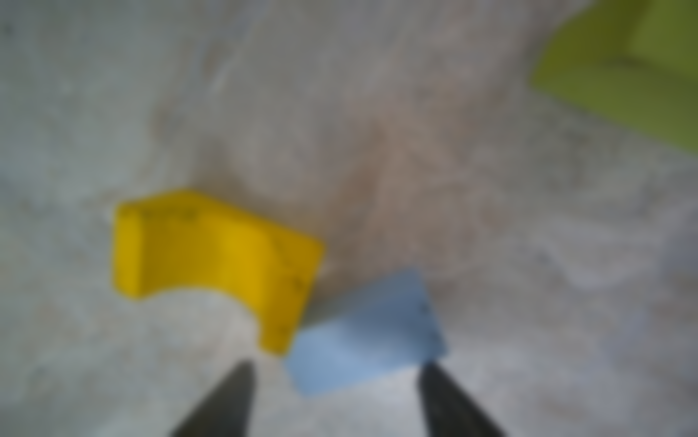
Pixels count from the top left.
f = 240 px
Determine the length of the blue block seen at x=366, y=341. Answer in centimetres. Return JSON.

{"value_cm": 6}

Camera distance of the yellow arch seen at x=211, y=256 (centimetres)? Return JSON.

{"value_cm": 9}

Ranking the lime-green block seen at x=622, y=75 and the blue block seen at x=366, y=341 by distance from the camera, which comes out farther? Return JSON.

{"value": "blue block"}

